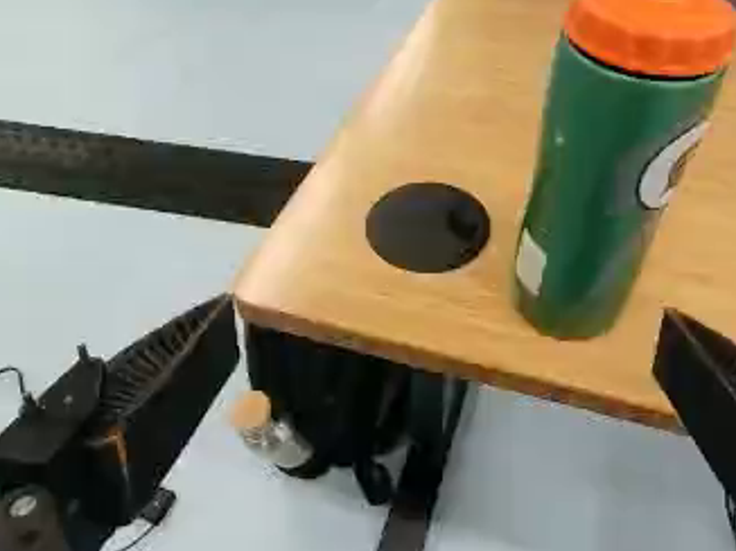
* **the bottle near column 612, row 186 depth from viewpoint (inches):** 8.5
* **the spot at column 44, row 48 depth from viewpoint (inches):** 83.3
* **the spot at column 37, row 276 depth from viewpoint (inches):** 52.5
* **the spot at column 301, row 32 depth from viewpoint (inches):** 81.3
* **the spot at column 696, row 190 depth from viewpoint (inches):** 14.9
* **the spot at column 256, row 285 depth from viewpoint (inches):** 14.0
